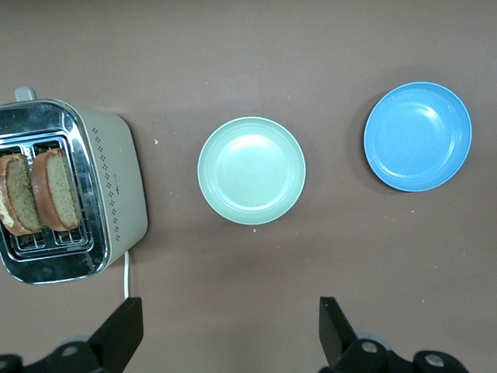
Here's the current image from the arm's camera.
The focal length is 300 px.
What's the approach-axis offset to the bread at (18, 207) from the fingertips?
20.6 centimeters.
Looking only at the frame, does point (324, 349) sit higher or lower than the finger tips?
Lower.
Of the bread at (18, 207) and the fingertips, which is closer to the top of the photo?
The bread at (18, 207).
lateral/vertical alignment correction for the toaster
Left 20.7 centimeters and up 10.9 centimeters.
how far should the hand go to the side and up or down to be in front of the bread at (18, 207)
Left 27.7 centimeters and up 2.2 centimeters.
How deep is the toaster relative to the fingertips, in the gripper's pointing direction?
26.5 centimeters.
